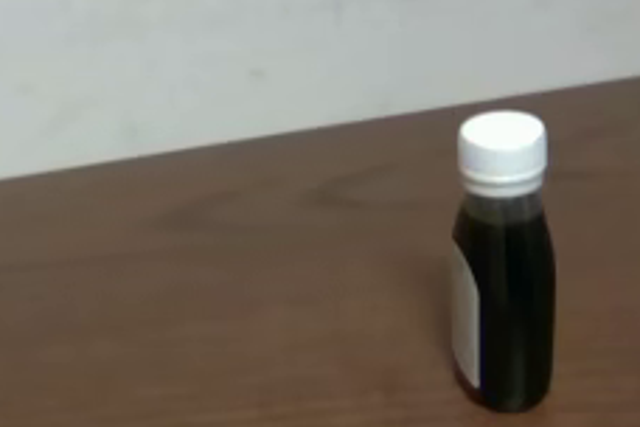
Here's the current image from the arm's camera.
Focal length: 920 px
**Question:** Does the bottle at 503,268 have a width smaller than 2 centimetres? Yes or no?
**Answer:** no

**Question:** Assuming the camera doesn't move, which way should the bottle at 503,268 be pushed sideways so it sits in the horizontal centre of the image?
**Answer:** left

